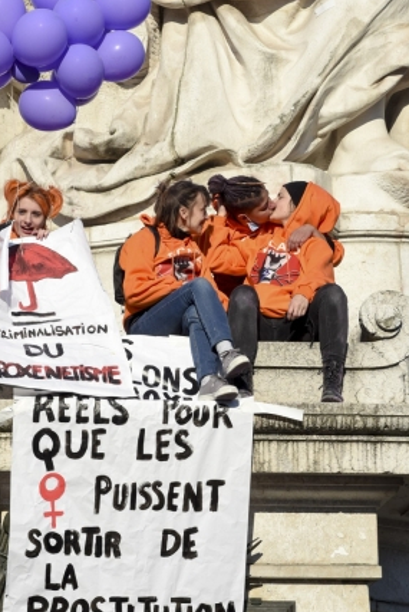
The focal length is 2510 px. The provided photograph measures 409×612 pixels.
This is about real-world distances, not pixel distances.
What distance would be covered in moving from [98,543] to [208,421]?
0.87 meters

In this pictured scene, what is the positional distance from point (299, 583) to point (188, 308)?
1.62 meters

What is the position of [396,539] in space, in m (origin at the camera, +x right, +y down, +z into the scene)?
(1.13, 1.37, 14.84)

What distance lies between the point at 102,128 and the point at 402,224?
7.83 feet

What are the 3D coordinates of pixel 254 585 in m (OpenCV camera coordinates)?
(0.27, 1.50, 13.56)

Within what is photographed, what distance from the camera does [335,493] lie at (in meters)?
13.7

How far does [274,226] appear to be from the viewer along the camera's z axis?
49.0ft

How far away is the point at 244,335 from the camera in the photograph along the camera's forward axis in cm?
1401

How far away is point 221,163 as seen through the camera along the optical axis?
16.9 m

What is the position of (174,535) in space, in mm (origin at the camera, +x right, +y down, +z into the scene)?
(-158, 1200, 13196)

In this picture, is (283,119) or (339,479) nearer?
(339,479)

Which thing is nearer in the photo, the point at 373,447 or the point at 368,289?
the point at 373,447

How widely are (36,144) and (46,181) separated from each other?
0.54 meters

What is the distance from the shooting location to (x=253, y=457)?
13516 mm

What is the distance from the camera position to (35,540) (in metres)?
13.1

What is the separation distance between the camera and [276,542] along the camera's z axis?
44.9ft

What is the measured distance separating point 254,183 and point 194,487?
2303 millimetres

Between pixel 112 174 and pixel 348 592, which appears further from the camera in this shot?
pixel 112 174

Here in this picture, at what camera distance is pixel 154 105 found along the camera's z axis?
1734cm

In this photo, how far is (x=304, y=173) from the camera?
16451mm

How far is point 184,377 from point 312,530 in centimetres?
109
